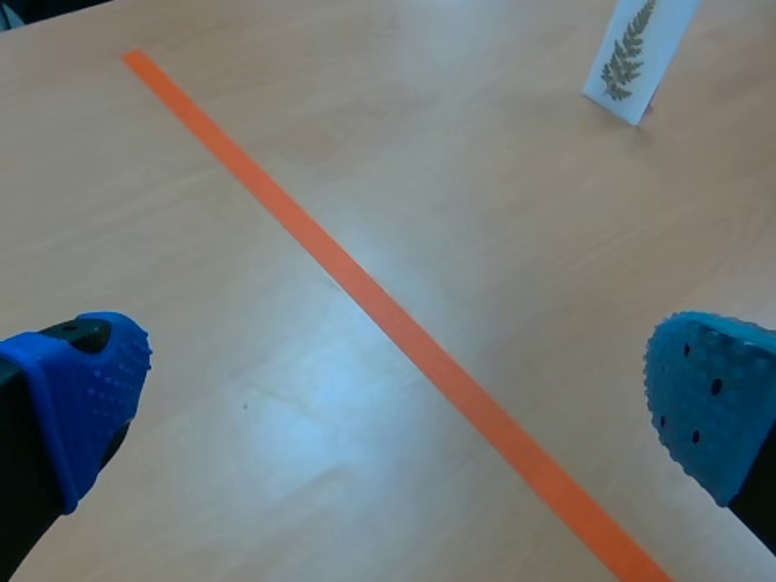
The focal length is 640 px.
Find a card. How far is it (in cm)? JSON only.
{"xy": [643, 39], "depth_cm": 46.9}
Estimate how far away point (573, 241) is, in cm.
42.4
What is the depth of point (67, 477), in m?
0.091
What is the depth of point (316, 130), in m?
0.483
